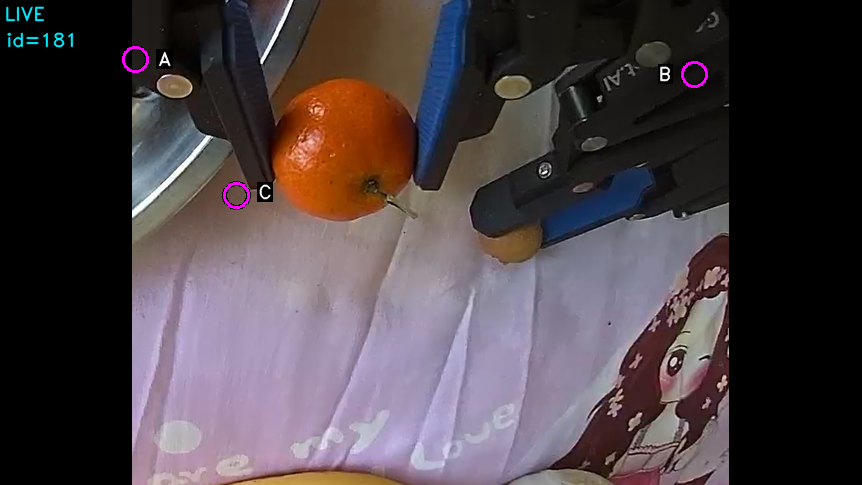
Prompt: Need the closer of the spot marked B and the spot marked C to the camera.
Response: The spot marked B.

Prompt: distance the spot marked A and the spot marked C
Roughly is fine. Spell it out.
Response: Eight centimetres.

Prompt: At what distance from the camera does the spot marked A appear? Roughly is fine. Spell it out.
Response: Seven centimetres.

